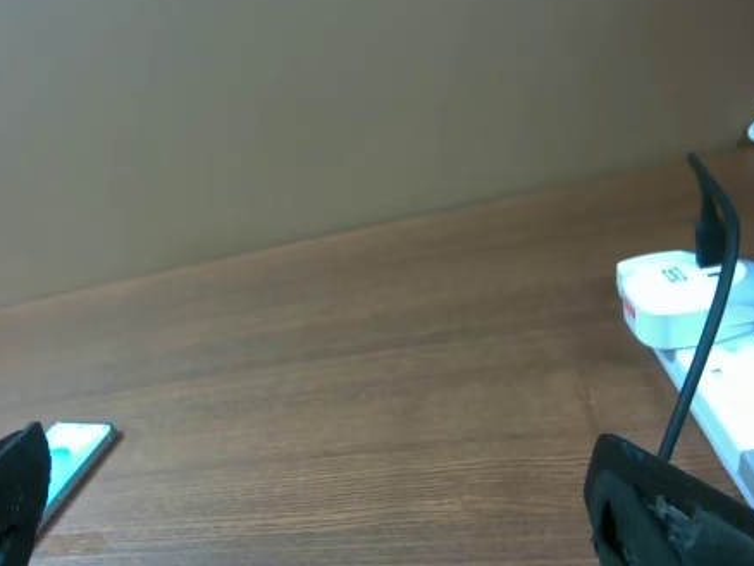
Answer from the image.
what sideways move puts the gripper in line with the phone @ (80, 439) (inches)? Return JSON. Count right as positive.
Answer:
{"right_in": -7.1}
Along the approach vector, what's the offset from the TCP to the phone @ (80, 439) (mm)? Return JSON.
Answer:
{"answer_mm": 250}
